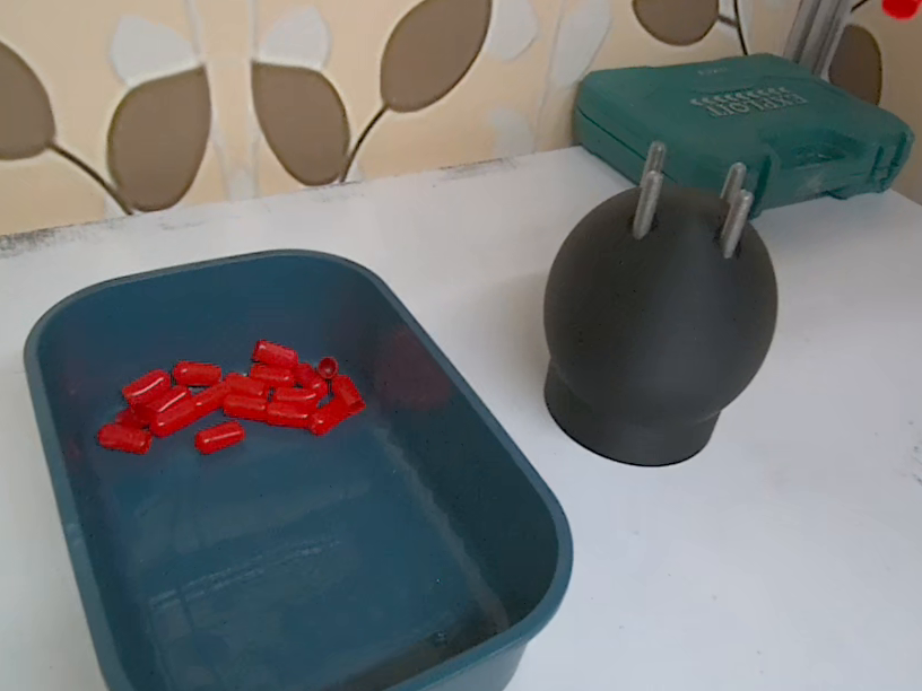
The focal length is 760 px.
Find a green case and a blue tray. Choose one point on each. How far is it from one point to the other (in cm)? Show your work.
Green case: at (755, 112), depth ≈ 64.6 cm
Blue tray: at (319, 587), depth ≈ 32.7 cm
Gap in the image plane ≈ 45.4 cm
Depth gap = 64.6 - 32.7 = 31.9 cm
Total distance = √(gap in the image plane² + depth gap²) = √(45.4² + 31.9²) = 55.5 cm
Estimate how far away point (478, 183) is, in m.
0.623
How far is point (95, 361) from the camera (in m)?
0.363
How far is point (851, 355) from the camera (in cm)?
50.2
